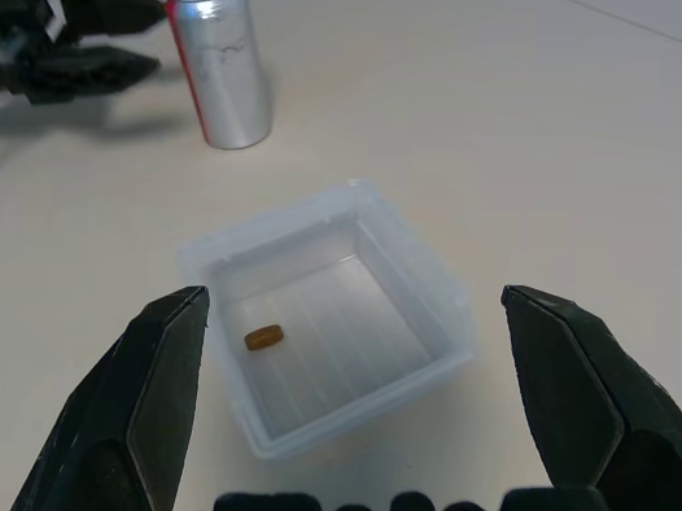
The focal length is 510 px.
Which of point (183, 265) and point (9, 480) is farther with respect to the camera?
point (183, 265)

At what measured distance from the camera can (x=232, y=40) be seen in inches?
13.11

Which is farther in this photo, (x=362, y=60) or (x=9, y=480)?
(x=362, y=60)

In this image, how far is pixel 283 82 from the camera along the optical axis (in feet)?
1.475

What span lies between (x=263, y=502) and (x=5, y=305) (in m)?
0.288

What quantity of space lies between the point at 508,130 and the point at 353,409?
0.242 metres

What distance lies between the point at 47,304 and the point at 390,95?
29.2 centimetres

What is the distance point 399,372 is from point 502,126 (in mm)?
219

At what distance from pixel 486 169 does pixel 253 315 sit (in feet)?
0.590

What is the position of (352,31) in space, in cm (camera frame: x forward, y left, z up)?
(51.3, -1.0, 22.2)

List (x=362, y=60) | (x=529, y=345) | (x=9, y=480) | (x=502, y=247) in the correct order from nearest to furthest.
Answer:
(x=529, y=345) → (x=9, y=480) → (x=502, y=247) → (x=362, y=60)

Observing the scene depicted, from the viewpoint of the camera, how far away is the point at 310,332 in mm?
251

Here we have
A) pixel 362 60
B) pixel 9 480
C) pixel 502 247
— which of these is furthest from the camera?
pixel 362 60

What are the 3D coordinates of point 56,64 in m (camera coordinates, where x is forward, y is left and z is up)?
(0.316, 0.180, 0.121)

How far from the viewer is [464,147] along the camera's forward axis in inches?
14.02

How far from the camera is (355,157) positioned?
1.174 ft

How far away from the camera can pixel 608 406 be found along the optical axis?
8.1cm

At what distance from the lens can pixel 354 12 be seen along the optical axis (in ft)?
1.801

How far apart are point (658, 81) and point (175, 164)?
1.204 ft

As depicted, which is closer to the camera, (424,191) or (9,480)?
(9,480)

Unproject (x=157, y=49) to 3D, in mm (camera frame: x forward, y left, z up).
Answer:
(528, 192, 214)

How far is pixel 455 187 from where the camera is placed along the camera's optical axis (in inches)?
12.77

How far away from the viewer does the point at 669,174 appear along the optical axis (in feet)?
1.050
